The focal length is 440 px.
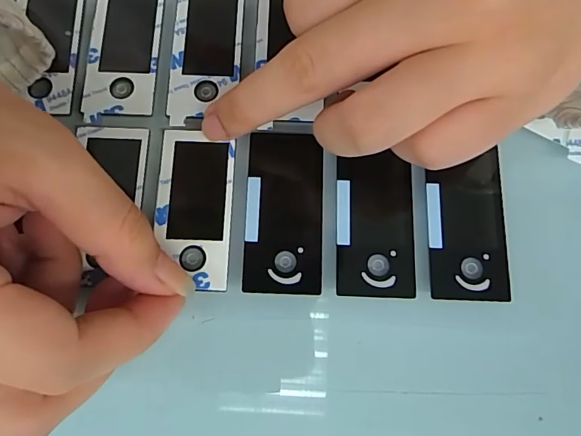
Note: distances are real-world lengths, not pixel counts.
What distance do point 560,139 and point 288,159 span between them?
103mm

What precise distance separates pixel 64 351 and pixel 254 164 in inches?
3.48

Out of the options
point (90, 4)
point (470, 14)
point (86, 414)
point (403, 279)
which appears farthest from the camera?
point (86, 414)

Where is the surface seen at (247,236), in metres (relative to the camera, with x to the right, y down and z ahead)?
(-0.015, 0.007, 0.158)

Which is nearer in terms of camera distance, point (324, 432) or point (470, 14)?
point (470, 14)

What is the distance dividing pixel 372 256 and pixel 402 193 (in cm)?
2.6

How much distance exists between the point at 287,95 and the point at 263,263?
5.8cm

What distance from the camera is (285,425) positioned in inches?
33.42

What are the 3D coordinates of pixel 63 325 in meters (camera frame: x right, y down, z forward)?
(-0.055, 0.026, 0.107)

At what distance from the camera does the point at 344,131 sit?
0.379 ft

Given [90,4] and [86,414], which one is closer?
[90,4]

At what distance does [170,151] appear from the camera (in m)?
0.165

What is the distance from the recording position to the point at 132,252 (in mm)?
129

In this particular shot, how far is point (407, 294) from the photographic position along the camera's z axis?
0.154 m

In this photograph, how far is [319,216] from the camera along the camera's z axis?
160 millimetres

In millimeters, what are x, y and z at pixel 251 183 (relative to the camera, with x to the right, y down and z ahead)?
(-14, -13, 163)

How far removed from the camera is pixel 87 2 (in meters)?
0.179

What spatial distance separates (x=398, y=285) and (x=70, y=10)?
0.168m

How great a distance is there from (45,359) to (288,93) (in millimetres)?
95

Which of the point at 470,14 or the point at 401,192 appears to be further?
the point at 401,192

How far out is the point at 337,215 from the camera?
0.160 meters

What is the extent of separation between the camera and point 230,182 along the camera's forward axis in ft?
0.532

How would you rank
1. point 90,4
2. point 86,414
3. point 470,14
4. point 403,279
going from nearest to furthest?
point 470,14 → point 403,279 → point 90,4 → point 86,414
